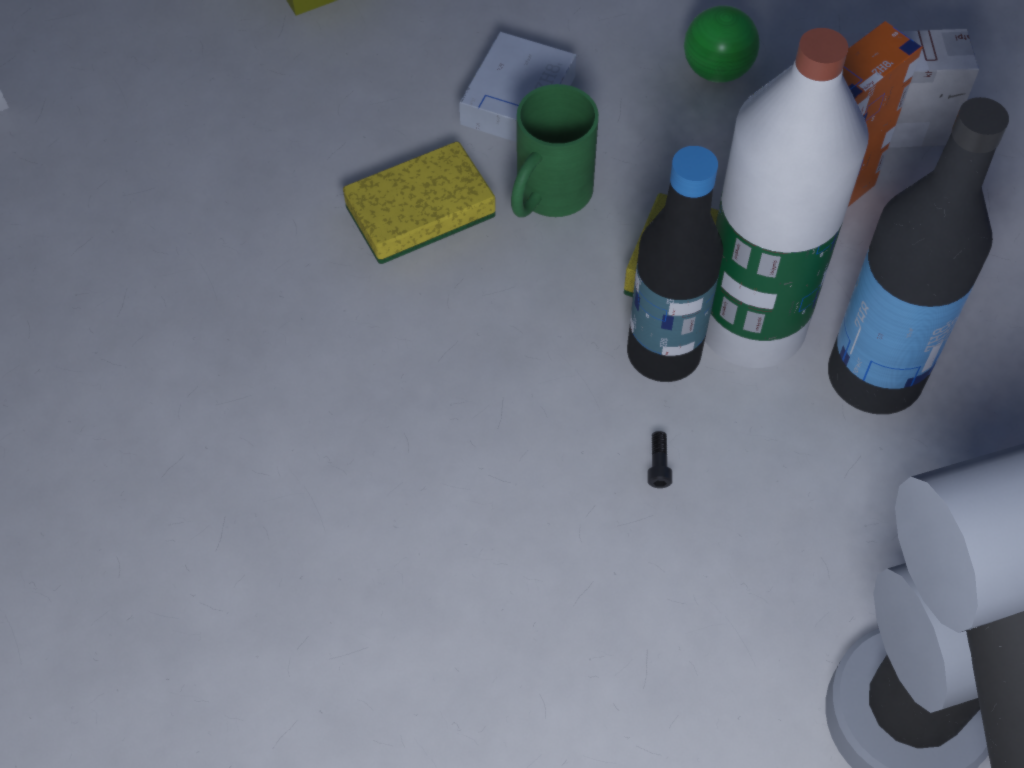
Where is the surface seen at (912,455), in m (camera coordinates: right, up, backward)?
(0.306, -0.055, -1.069)

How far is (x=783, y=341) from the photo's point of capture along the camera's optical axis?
3.548ft

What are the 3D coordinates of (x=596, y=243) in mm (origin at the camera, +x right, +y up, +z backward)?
(71, 118, -1173)

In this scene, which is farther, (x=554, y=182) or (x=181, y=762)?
(x=554, y=182)

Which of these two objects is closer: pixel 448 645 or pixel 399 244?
pixel 448 645

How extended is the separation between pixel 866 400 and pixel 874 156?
0.215m

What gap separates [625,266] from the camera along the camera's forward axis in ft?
3.809

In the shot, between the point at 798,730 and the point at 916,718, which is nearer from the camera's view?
the point at 916,718

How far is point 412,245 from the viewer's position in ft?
3.812

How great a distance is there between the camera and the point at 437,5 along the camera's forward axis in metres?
1.316

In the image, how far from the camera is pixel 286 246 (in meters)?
1.174

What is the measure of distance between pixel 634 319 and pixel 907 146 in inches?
13.34

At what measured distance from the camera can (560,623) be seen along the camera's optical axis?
1.001 meters

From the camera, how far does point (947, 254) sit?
91.8 centimetres

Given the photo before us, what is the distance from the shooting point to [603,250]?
1.170 m

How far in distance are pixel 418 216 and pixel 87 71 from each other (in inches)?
14.33

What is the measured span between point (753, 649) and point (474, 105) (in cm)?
52.5

